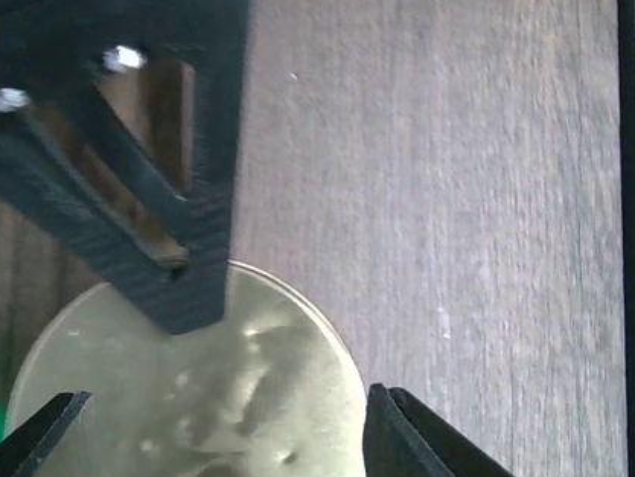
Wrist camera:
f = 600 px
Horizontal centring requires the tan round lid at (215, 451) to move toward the right.
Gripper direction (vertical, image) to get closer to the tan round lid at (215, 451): down.
